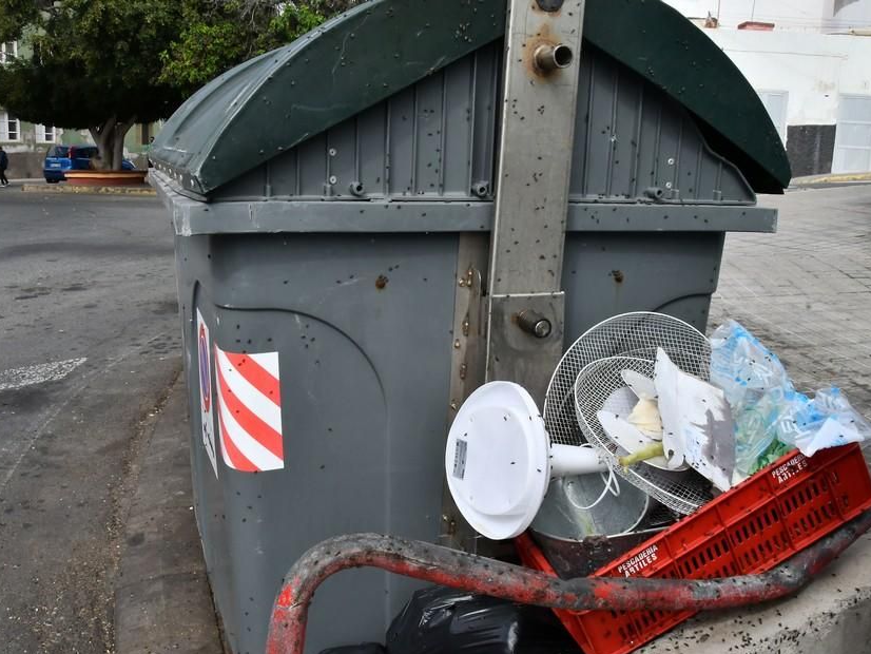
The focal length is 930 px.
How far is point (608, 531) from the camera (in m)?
2.55
